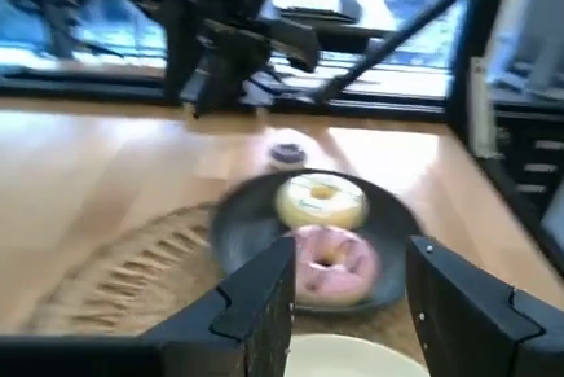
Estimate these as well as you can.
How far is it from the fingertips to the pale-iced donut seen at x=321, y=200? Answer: Around 28.8 centimeters to the pale-iced donut seen at x=321, y=200.
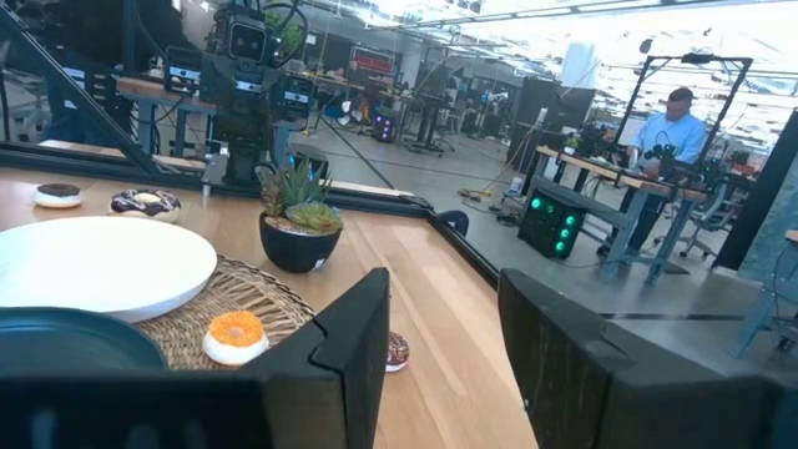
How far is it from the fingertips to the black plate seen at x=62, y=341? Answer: Around 29.6 centimeters to the black plate seen at x=62, y=341.
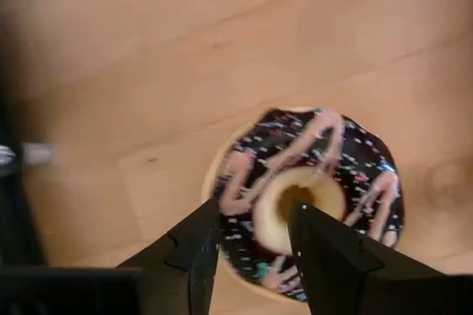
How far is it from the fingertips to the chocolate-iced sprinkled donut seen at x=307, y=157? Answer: Around 3.1 centimeters to the chocolate-iced sprinkled donut seen at x=307, y=157.
